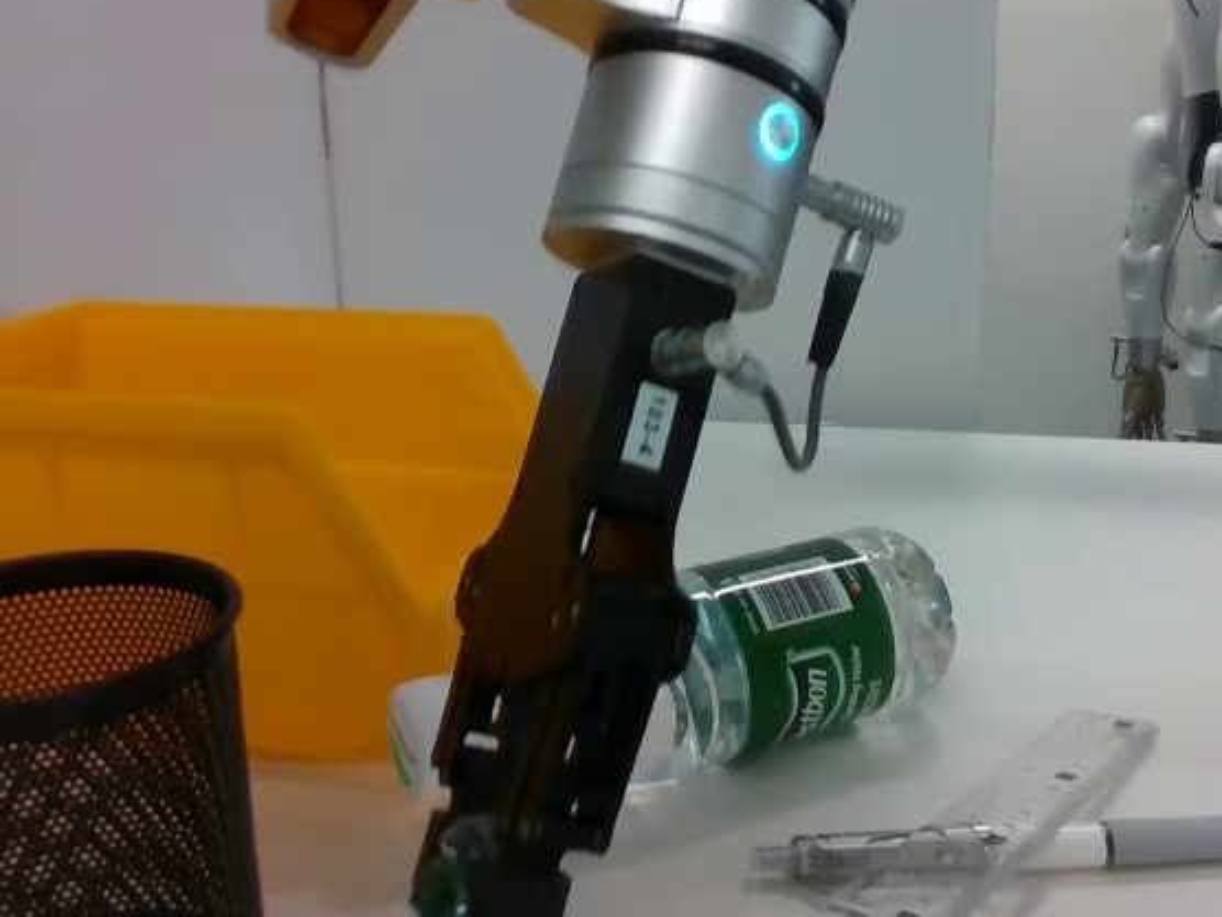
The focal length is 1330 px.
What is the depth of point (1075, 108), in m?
2.372
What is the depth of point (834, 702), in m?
0.406
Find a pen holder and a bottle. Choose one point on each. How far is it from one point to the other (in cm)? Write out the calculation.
Pen holder: at (110, 744), depth ≈ 25.8 cm
Bottle: at (803, 656), depth ≈ 39.9 cm
Offset across the image ≈ 14.5 cm
Depth offset = 39.9 - 25.8 = 14.1 cm
Total distance = √(offset across the image² + depth offset²) = √(14.5² + 14.1²) = 20.2 cm
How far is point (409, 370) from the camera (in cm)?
52.0
